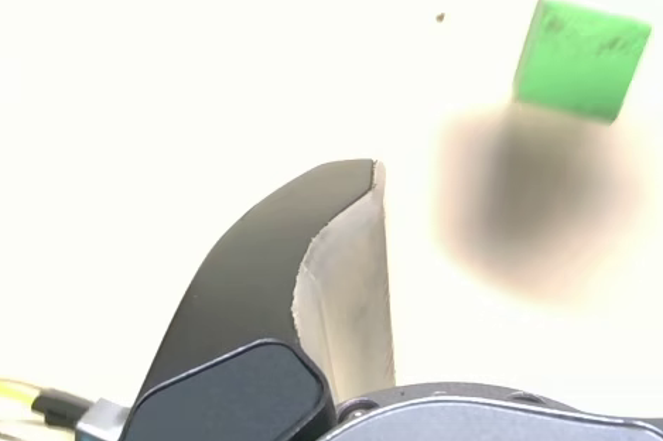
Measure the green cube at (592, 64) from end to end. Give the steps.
Real size ≈ 4.4 cm
Edges: (523, 47), (633, 74)
Apparent size = √((633 - 523)² + (74 - 47)²) = 113 px
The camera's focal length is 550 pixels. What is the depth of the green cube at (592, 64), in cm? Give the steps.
Distance from the camera = focal length × real size / apparent size = 550 × 4.4 / 113 = 21.4 cm
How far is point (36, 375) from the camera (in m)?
0.414
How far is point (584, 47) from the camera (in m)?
0.212
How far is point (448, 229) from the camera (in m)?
0.296
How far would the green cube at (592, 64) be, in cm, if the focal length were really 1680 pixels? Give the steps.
Distance from the camera = focal length × real size / apparent size = 1680 × 4.4 / 113 = 65.4 cm
